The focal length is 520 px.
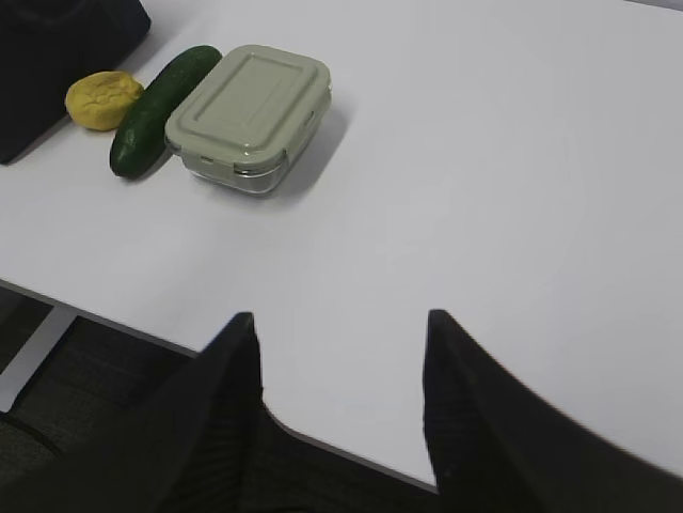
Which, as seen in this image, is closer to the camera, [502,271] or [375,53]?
[502,271]

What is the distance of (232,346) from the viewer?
0.098 m

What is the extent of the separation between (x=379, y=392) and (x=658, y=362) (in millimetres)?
190

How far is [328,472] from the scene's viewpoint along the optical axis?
101.3 centimetres

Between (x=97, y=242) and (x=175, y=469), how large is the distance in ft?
1.303

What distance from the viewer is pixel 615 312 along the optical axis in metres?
0.378

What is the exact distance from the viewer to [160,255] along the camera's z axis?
16.17 inches

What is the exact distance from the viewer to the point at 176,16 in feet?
1.949

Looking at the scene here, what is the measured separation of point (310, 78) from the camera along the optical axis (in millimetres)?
449

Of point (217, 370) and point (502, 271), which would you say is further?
point (502, 271)

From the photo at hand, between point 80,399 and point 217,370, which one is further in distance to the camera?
point 80,399

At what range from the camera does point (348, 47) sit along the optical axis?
1.846 ft

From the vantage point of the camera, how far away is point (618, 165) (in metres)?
0.461

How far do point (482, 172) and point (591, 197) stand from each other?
9.0 cm

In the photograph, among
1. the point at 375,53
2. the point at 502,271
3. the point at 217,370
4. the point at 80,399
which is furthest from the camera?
the point at 80,399

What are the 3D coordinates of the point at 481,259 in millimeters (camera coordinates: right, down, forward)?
(107, 17, 406)

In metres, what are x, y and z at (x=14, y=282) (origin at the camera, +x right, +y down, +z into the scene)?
(-0.248, 0.034, 0.398)

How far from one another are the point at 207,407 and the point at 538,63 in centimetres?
55.5

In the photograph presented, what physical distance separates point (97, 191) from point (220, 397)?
41.6 cm

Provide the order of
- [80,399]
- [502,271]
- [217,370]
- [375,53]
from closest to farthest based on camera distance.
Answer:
[217,370]
[502,271]
[375,53]
[80,399]

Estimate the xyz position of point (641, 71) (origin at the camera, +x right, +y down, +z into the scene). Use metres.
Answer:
(0.303, -0.169, 0.537)

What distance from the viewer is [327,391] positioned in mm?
347

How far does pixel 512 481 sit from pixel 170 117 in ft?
1.505
